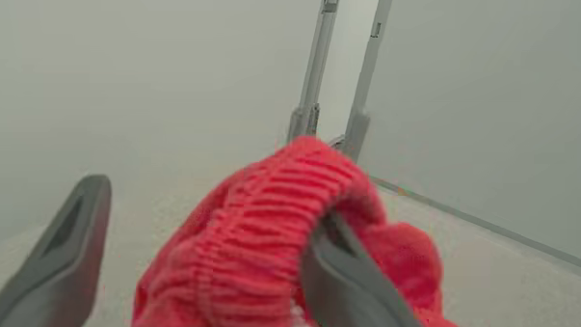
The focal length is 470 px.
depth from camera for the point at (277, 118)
The depth of the point at (277, 118) is 110.2 cm.
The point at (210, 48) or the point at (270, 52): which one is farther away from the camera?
Checking the point at (210, 48) against the point at (270, 52), the farther from the camera turns out to be the point at (270, 52).
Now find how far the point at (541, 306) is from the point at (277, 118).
The 3D distance between the point at (277, 118) and the point at (541, 306) comes to 75.0 cm.
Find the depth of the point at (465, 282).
The camera is separated from the point at (465, 282) by 43.2 cm.
